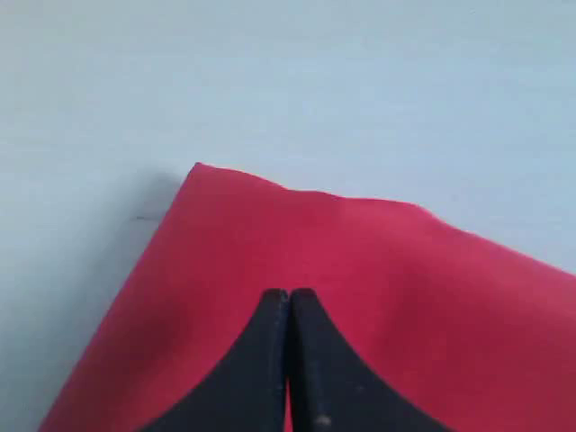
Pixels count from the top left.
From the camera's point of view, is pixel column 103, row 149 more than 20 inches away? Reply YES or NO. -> NO
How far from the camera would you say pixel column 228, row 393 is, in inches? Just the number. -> 2.8
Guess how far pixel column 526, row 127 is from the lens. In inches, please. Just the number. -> 8.7
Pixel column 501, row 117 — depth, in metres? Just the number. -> 0.221
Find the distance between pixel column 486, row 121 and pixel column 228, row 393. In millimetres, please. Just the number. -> 196
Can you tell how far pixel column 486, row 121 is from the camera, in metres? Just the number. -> 0.219
